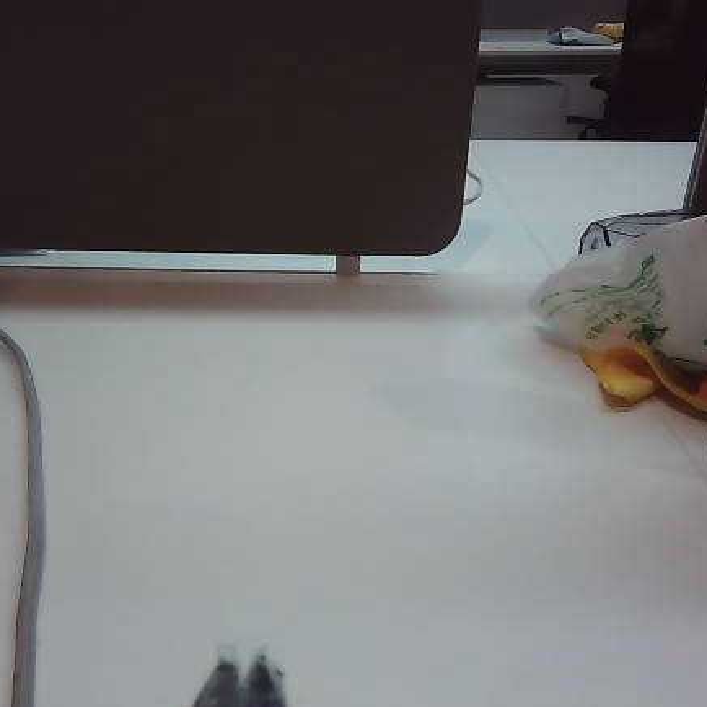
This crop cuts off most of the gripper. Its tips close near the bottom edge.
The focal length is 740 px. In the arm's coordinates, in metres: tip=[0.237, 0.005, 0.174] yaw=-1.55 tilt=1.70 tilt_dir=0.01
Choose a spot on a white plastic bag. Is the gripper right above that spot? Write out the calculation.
White plastic bag: at (632, 303)
Spot straight below the gripper: below the image
Error right in the image ≈ 0.202 m
Error up in the image ≈ 0.382 m
Image right, in the arm's axes = (cos(yaw), sin(yaw)) = (cos(-1.55), sin(-1.55)) = (0.021, -1.000)
Image up, in the arm's axes = (-sin(yaw), cos(yaw)) = (1.000, 0.021)
Move = error right * image right + error up * image up = 0.202 * (0.021, -1.000) + 0.382 * (1.000, 0.021) = (0.386, -0.194) m
New position = tip + move = (0.237, 0.005) + (0.386, -0.194) = (0.623, -0.189) m
Length of the move = sqrt(0.386^2 + (-0.194)^2) = 0.432 m
Lined up (within 0.02 m)? 0.432 >= 0.02, so no
